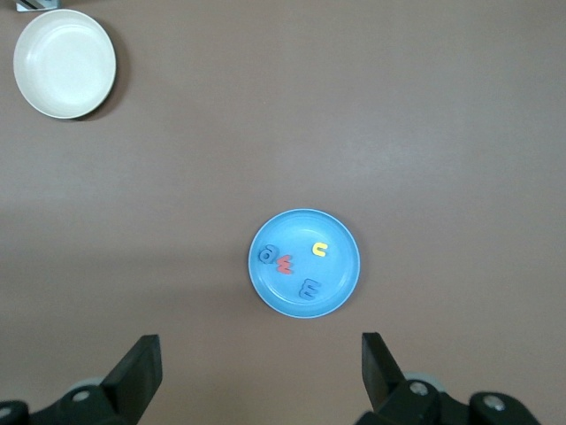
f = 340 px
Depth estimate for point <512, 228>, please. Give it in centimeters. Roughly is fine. Relative to the camera, point <512, 228> sits at a depth of 59 centimeters.
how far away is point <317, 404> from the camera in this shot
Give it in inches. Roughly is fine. From the lens, point <317, 404> is about 25 inches away.
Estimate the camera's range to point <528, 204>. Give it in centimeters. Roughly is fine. Relative to the camera, point <528, 204> sits at a depth of 59 centimeters.
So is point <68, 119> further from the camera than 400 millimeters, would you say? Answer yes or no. Yes
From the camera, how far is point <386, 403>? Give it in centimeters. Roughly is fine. Looking through the camera, point <386, 403> is about 10 centimeters away.
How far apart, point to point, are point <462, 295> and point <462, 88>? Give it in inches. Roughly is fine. distance from point <462, 295> to point <462, 88> is roughly 14 inches
